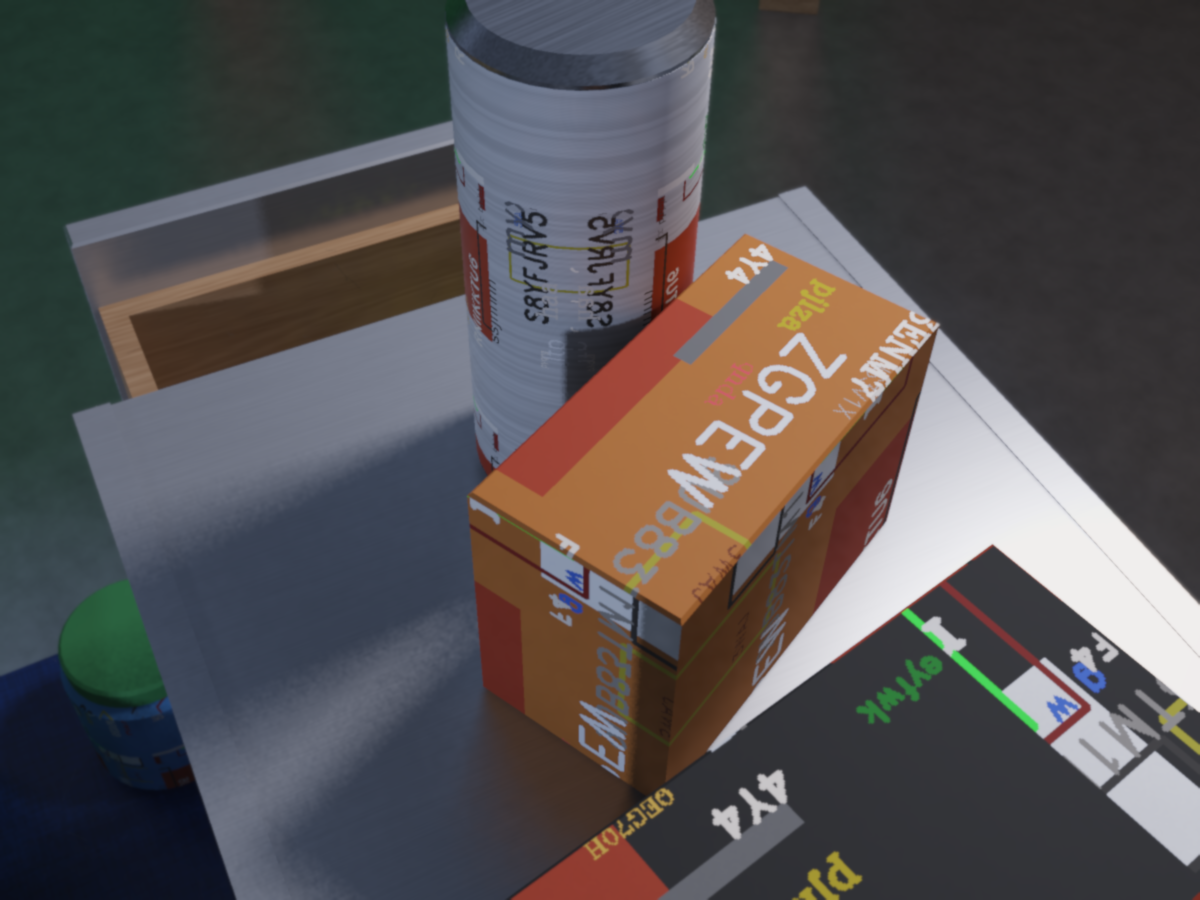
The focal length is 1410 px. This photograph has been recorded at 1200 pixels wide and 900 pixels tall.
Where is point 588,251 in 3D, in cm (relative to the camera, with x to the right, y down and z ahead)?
(-0.2, -4.1, 28.9)

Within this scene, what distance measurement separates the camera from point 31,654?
77.38 inches

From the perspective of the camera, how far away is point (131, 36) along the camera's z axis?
299.4 centimetres

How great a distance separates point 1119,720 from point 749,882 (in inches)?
2.73

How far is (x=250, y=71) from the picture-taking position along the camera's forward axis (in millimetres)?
2915

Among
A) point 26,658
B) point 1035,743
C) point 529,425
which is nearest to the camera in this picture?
point 1035,743

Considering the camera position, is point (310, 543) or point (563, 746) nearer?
point (563, 746)

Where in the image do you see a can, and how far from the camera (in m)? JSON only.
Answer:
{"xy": [571, 188], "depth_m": 0.277}

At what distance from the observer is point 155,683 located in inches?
29.71

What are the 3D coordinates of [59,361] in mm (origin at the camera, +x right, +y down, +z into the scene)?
(-897, -147, 2347)

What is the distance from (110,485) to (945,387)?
225 mm

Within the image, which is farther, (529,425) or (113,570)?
(113,570)

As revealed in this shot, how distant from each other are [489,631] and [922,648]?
0.330 ft

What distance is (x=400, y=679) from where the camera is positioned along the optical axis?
12.84 inches

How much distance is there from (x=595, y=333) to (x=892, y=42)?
2.917m

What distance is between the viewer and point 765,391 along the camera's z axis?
0.958ft

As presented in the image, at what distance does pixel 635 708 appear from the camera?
0.933ft

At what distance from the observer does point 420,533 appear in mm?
355
